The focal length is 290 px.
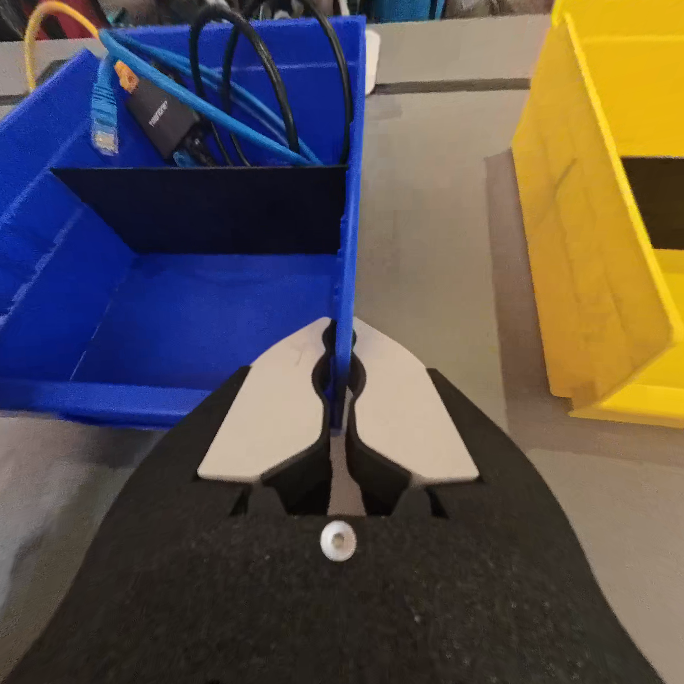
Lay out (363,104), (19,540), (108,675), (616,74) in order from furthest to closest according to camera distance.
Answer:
1. (616,74)
2. (19,540)
3. (363,104)
4. (108,675)

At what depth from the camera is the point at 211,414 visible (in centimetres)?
7.7

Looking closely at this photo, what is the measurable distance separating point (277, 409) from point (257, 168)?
158 mm

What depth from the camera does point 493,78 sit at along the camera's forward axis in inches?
13.71

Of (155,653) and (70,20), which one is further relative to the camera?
(70,20)

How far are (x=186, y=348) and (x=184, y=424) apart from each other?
154 mm

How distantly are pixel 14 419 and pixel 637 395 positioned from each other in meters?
0.40

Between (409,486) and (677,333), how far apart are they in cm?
12.1

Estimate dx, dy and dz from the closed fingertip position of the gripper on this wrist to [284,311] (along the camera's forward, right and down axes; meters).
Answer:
(0.075, -0.043, -0.013)

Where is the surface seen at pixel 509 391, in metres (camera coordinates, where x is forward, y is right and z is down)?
(0.200, 0.117, 0.034)

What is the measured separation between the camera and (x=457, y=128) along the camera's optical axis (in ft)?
1.04

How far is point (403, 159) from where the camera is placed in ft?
0.99

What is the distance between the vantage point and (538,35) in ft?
1.25

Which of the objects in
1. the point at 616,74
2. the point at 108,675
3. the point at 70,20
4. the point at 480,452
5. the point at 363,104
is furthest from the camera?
the point at 70,20

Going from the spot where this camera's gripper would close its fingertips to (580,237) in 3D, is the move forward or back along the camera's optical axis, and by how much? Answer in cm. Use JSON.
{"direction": "forward", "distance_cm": 2.3}

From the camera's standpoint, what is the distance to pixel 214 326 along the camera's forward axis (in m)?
0.22

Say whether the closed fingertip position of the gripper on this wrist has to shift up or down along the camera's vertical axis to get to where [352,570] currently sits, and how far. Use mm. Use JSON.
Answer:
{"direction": "down", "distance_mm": 46}

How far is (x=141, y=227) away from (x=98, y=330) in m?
0.09

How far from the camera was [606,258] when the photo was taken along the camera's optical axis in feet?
0.47

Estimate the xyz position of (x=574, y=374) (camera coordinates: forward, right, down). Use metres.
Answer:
(0.168, 0.136, 0.019)

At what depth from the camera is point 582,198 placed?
0.17 meters

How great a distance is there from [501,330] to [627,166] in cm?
12.1

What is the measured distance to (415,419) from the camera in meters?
0.08

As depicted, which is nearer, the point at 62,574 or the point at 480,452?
the point at 480,452

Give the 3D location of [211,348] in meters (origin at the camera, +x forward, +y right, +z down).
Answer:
(0.208, -0.095, 0.005)

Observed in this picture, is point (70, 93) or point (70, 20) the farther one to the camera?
point (70, 20)

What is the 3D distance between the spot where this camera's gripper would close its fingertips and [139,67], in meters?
0.18
